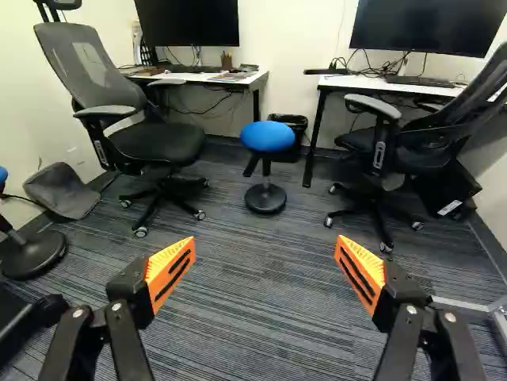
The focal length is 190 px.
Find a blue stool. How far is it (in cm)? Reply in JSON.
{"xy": [266, 138], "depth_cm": 101.0}
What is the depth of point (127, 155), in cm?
93.5
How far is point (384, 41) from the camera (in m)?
1.23
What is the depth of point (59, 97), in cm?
126.5
